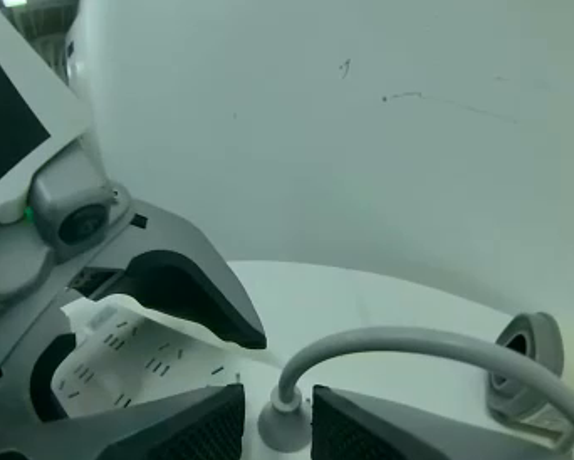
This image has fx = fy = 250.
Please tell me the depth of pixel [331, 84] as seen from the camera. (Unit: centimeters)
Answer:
30.5 cm.
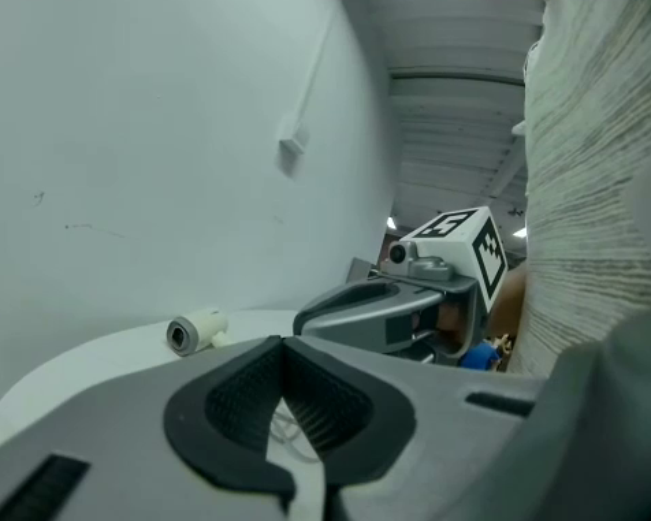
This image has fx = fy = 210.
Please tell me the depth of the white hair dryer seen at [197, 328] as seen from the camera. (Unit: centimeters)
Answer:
31.4 cm.
